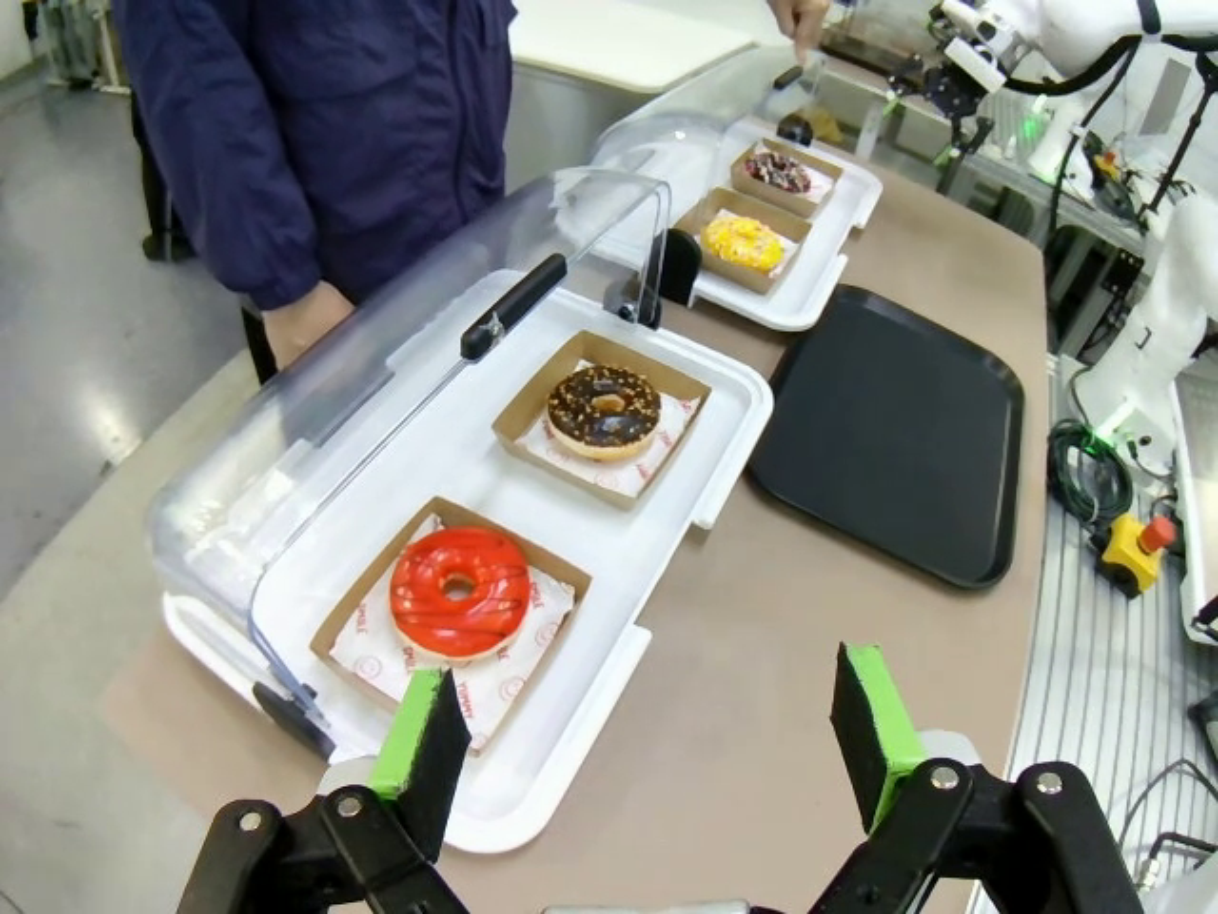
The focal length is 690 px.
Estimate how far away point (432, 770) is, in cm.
11.6
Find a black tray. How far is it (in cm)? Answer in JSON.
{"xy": [889, 442], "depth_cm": 62.4}
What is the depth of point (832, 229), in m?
0.820
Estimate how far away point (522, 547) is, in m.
0.475
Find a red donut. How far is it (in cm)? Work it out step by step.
Position in the image: (459, 585)
Opposite edges: (391, 594), (530, 594)
Apparent size = 530 - 391 = 139 px
Actual size ≈ 9.2 cm
Depth = focal length * actual size / apparent size = 690 * 9.2 / 139 = 45.7 cm
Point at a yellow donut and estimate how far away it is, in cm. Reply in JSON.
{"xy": [737, 238], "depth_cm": 73.3}
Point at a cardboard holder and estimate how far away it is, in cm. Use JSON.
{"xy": [585, 347], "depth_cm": 60.9}
